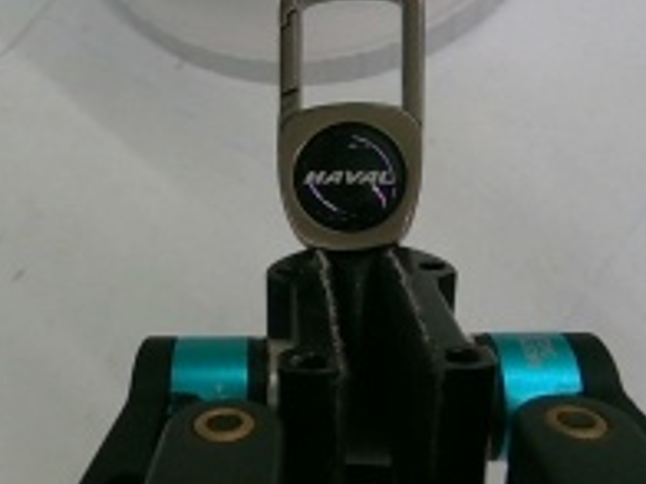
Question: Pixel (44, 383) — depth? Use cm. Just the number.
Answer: 22.0

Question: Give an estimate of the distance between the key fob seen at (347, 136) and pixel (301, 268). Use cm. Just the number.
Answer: 2.3

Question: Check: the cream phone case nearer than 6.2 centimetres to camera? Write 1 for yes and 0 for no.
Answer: not in frame

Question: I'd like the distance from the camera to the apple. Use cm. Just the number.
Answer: no apple in view

